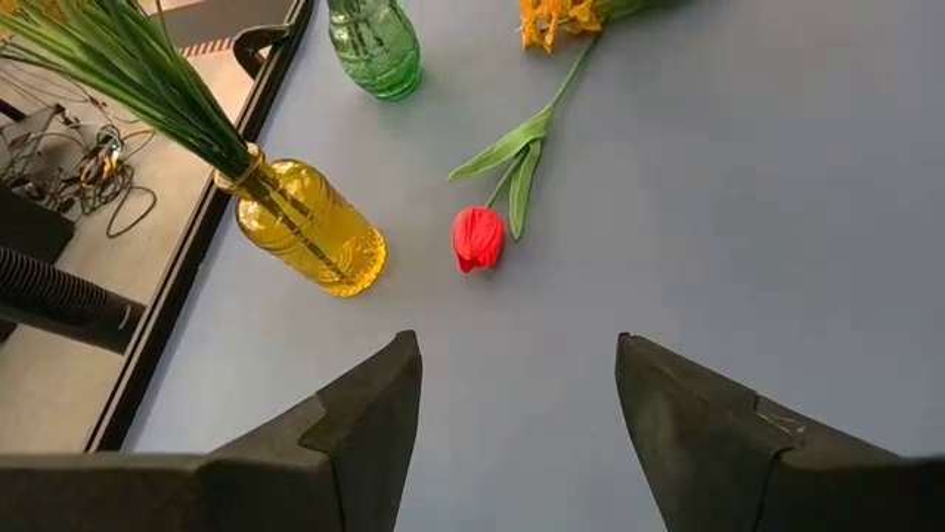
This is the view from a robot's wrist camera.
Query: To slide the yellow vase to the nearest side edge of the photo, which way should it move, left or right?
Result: left
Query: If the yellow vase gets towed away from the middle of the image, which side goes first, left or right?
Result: left
